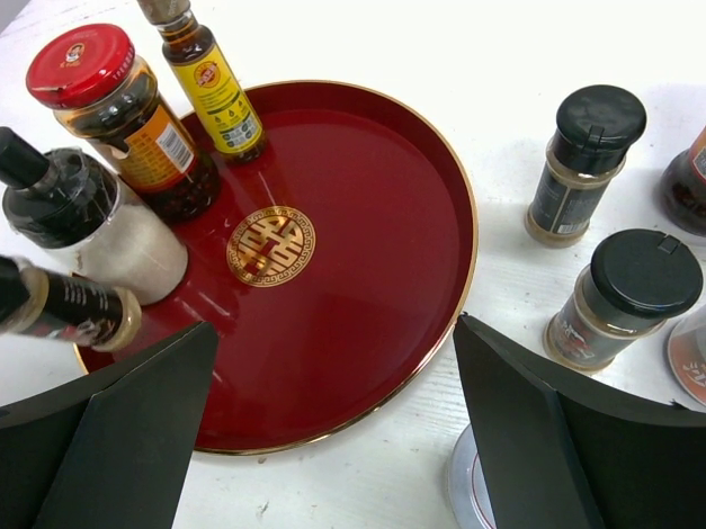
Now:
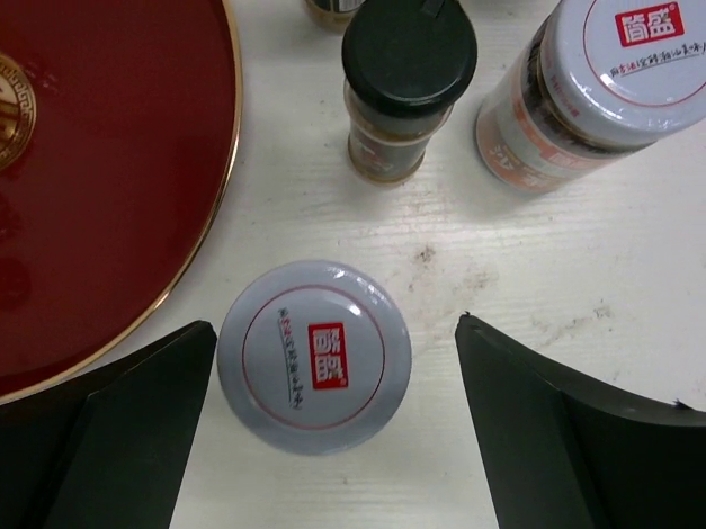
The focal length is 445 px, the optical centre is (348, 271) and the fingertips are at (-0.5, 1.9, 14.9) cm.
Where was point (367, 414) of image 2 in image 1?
out of view
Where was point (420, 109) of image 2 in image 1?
[651, 312]
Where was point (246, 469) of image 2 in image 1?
out of view
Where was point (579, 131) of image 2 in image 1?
out of view
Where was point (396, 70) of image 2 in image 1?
[635, 281]
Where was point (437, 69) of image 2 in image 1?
[668, 289]
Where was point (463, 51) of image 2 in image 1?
[691, 282]
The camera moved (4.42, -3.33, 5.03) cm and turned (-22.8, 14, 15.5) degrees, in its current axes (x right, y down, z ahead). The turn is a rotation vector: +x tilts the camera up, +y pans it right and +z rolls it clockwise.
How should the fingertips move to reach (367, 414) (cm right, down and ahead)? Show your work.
Same point in image 1: out of view, so can't triangulate
Depth by eye ~ 13.7 cm
Right of the camera = (x - centre x) * depth / focal length = (367 - 348) * 13.7 / 445 = 0.6 cm
Down from the camera = (y - centre y) * depth / focal length = (414 - 271) * 13.7 / 445 = 4.4 cm
From the fingertips = (right, down, depth) - fingertips = (0.6, 4.4, 13.7) - (-0.5, 1.9, 14.9) = (1.1, 2.5, -1.2) cm
Would closing now pinch that exact spot? maybe
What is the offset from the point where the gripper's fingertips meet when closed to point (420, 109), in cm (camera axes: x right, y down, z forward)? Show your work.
Same point in image 1: (651, 312)
Lens distortion: small
Corrected for the turn = (651, 312) rotated by (22.8, -14, -15.5) degrees = (505, 71)
Parallax in x = 505 - 420 = 85 px
Pixels from centre = 505 - 348 = 157 px
Depth = (focal length * move right - pixels from centre * move ahead) / parallax = (445 * 4.42 - 157 * 5.03) / 85 = (1966.9 - 789.71) / 85 = 1177.19 / 85 = 13.8 cm
Right of the camera = (x - centre x) * depth / focal length = (420 - 348) * 13.8 / 445 = 2.2 cm
Down from the camera = (y - centre y) * depth / focal length = (109 - 271) * 13.8 / 445 = -5.0 cm
From the fingertips = (right, down, depth) - fingertips = (2.2, -5.0, 13.8) - (-0.5, 1.9, 14.9) = (2.7, -6.9, -1.1) cm
Would closing now pinch that exact spot? no
